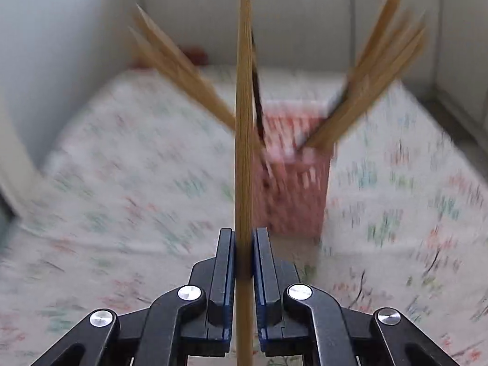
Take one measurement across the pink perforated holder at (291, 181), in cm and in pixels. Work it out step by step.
Actual span ≈ 12.3 cm
Opposite edges: (282, 234), (299, 103)
Span in pixels = sqrt((299 - 282)^2 + (234 - 103)^2) = 132 px
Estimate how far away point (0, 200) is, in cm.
27.7
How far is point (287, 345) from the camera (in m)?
0.063
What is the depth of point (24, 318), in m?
0.193
